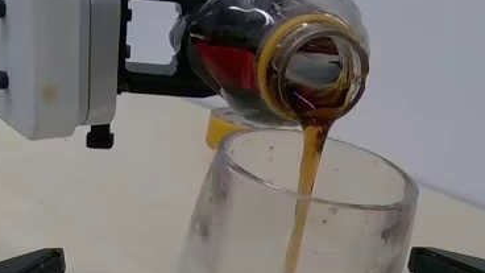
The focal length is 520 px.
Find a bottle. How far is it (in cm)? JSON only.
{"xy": [277, 44], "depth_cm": 14.1}
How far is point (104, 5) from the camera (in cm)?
16.5
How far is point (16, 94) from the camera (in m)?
0.170
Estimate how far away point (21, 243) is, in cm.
39.6
